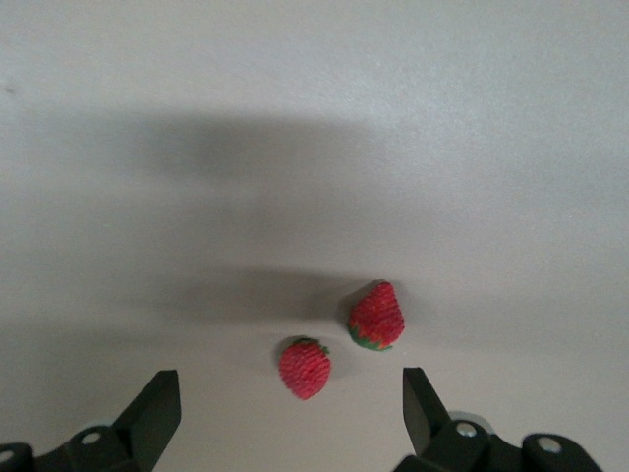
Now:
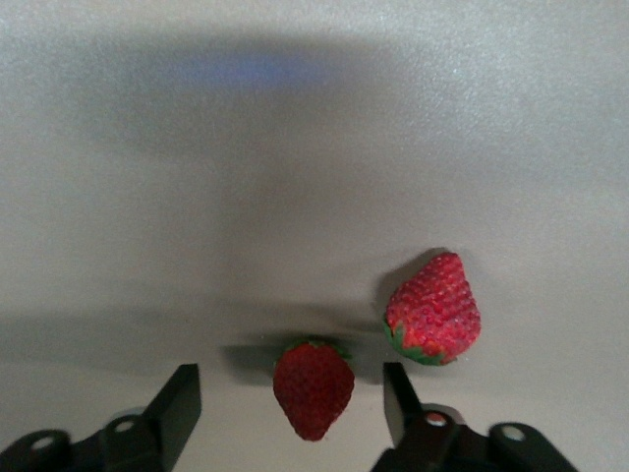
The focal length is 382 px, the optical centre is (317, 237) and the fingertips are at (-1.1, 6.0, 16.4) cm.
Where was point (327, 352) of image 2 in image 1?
[313, 346]
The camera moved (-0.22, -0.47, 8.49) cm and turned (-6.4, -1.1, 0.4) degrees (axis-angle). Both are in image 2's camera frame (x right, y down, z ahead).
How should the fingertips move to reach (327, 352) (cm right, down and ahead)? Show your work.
In image 1: (313, 346)
Lens distortion: small
Without the rotation = (313, 346) rotated by (6.4, 1.1, -0.4) degrees = (321, 301)
Parallax in y = 301 − 352 = -51 px
Pixels from centre = 301 − 237 = 64 px
Depth = (focal length × move down − pixels from centre × move ahead) ÷ parallax = (382 × (-0.47) − 64 × 8.49) ÷ (-51) = (-179.54 − 543.36) ÷ (-51) = -722.9 ÷ (-51) = 14.2 cm
Right of the camera = (x − centre x) × depth ÷ focal length = (327 − 317) × 14.2 ÷ 382 = 0.4 cm
Down from the camera = (y − centre y) × depth ÷ focal length = (352 − 237) × 14.2 ÷ 382 = 4.3 cm
From the fingertips = (right, down, depth) − fingertips = (0.4, 4.3, 14.2) − (-1.1, 6.0, 16.4) = (1.5, -1.7, -2.2) cm
Between the fingers? no
